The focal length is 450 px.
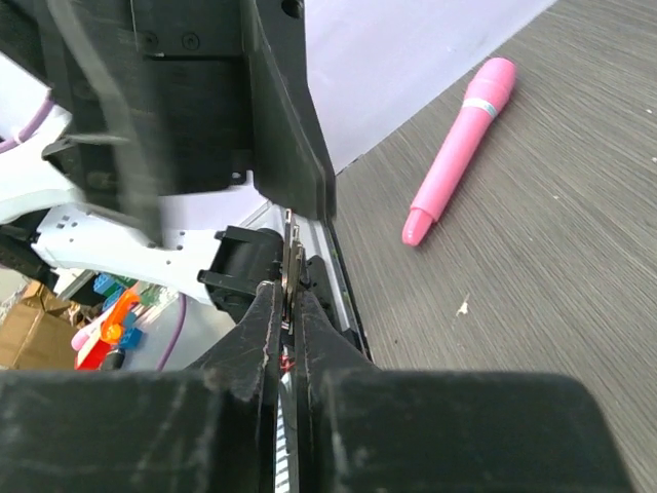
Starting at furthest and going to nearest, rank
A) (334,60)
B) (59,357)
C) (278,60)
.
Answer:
(59,357) → (334,60) → (278,60)

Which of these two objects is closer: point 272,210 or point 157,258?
point 157,258

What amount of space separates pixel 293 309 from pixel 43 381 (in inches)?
3.56

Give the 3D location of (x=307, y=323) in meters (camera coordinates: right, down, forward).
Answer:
(-0.005, 0.019, 0.108)

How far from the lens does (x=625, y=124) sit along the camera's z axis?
0.40m

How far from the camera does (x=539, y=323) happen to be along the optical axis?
35.1 cm

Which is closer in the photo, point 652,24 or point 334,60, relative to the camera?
point 652,24

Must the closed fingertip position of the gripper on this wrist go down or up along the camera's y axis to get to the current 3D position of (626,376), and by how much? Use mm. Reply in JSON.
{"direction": "down", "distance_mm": 66}

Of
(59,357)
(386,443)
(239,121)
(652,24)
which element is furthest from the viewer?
(59,357)

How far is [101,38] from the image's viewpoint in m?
0.12

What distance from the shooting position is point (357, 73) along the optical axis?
2.147 ft

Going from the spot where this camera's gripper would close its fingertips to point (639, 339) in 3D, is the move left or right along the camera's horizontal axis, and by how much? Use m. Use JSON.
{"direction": "right", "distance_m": 0.217}

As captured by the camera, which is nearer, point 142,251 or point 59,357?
point 142,251

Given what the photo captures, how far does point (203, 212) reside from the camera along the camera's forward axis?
766 mm

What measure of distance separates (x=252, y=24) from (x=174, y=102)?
4.1 cm

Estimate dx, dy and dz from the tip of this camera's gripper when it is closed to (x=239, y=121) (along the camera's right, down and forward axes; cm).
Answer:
(-2.1, -6.6, 2.2)

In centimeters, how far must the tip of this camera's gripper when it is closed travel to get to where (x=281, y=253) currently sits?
28.4

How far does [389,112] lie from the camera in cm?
70.0

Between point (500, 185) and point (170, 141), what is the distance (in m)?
0.37

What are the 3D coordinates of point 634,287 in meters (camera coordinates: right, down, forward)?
(0.214, 0.028, 0.323)

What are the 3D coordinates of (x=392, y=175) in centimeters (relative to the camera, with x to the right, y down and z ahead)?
(8.2, -9.2, 58.2)

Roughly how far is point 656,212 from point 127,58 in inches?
14.76

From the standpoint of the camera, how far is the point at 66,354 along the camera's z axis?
2811 millimetres

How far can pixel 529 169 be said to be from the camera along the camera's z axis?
44.2cm

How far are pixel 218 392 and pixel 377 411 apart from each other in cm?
1.4

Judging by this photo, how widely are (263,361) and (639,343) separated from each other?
12.17 inches

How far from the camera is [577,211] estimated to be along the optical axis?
0.39 metres
